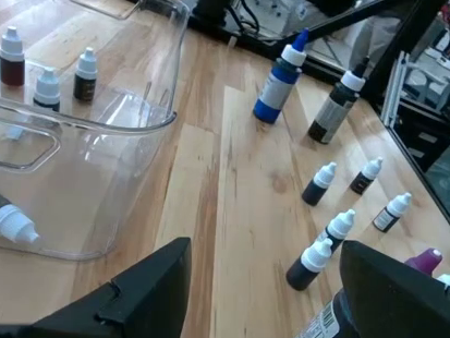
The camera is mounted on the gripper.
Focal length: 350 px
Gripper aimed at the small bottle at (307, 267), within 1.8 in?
no
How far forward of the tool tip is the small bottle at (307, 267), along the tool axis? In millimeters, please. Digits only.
125
